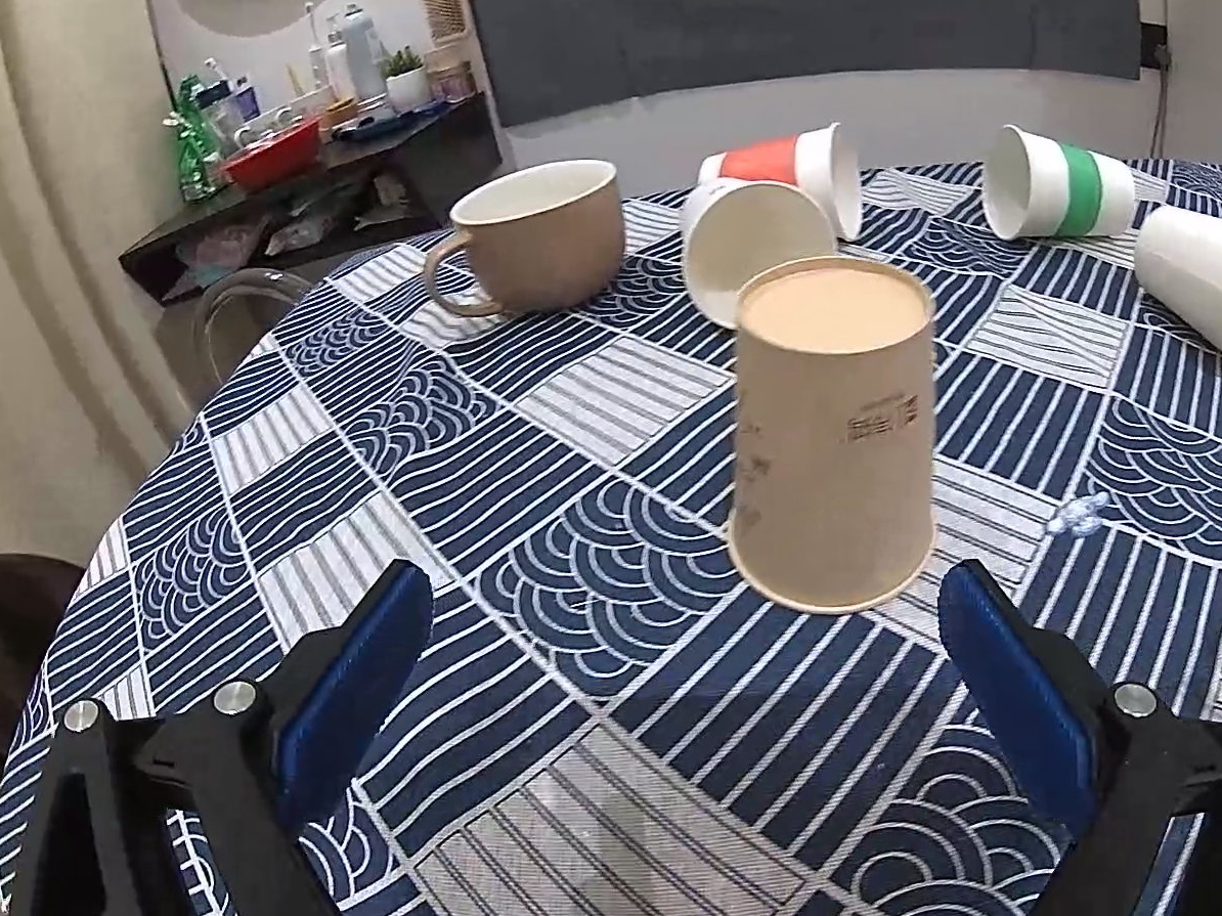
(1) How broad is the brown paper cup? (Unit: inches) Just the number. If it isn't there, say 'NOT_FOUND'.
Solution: 2.1
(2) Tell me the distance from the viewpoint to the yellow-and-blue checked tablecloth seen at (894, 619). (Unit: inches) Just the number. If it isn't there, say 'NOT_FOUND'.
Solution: NOT_FOUND
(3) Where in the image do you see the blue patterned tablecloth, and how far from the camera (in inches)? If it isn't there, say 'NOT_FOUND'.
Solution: (531, 502), 9.4 inches
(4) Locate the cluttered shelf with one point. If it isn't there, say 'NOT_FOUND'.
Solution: (306, 154)
